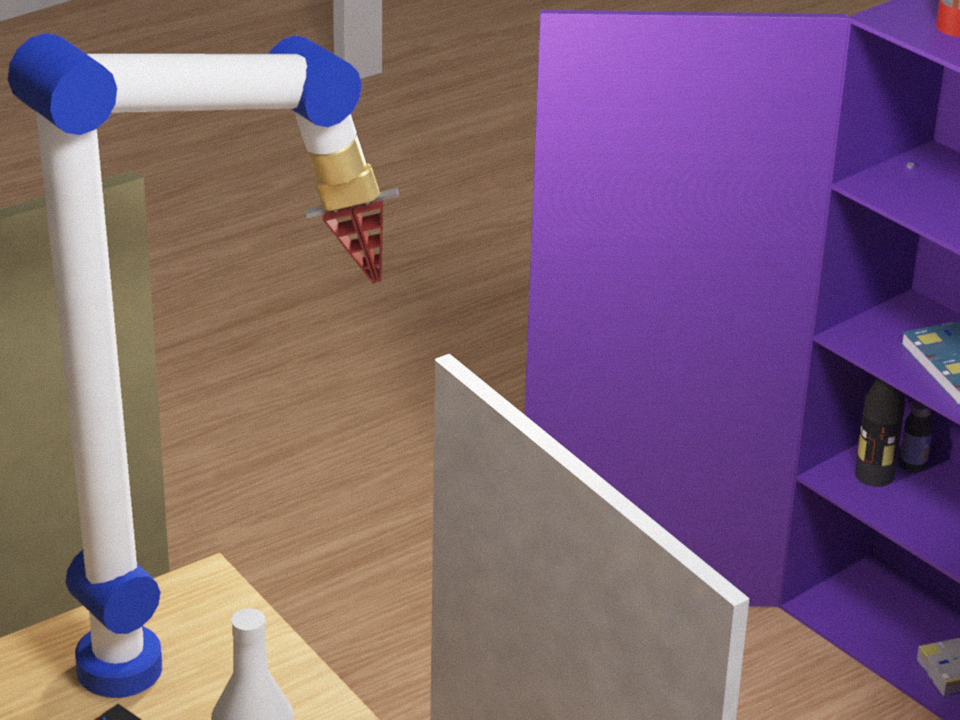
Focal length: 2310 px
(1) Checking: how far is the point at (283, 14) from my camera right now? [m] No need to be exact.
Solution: 5.5 metres
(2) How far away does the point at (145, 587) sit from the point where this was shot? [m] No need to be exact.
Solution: 2.4 metres
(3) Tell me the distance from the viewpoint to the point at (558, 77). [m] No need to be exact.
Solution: 3.2 metres
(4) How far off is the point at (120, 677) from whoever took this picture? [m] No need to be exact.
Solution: 2.4 metres
